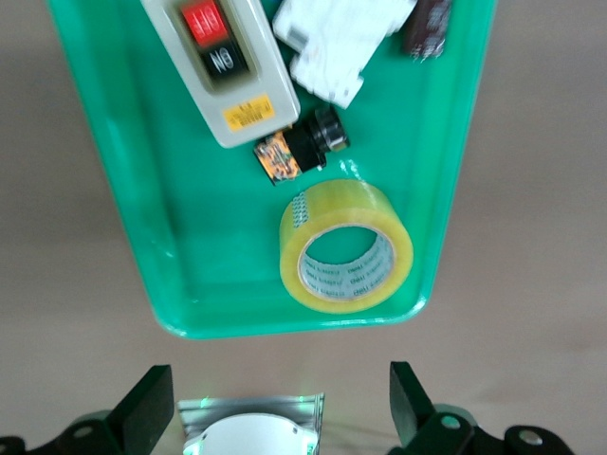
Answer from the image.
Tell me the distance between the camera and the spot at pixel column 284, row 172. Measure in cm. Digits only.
28
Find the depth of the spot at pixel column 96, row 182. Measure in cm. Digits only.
30
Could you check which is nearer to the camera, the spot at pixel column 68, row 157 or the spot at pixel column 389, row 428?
spot at pixel column 68, row 157
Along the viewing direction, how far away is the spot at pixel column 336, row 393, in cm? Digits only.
49
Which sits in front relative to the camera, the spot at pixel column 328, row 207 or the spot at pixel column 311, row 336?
spot at pixel column 328, row 207
